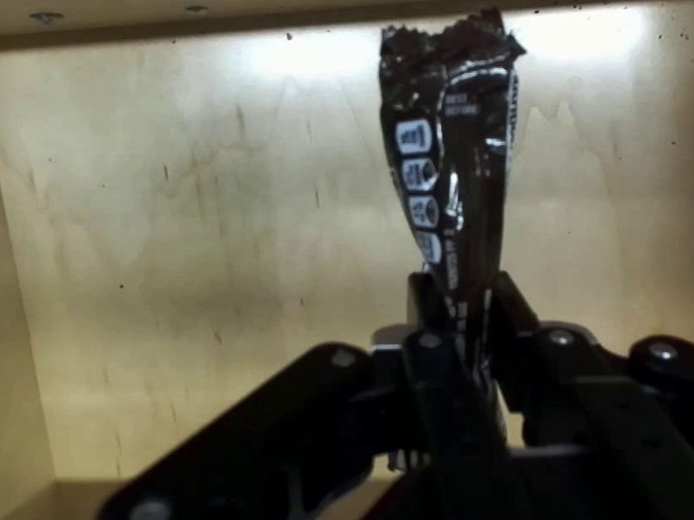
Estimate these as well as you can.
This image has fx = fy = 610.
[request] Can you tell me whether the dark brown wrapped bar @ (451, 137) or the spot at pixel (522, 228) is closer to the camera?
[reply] dark brown wrapped bar @ (451, 137)
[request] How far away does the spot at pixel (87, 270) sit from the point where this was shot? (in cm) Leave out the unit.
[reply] 31.5
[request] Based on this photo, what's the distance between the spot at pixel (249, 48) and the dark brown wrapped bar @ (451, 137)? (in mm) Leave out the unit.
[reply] 174
